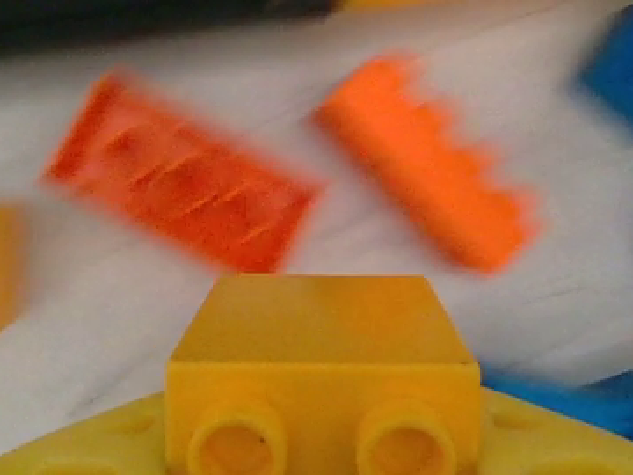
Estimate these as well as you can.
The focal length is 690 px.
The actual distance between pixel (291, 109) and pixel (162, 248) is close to 5 cm.
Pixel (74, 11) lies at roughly 16 cm from the camera.
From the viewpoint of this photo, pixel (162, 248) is 20 cm away.
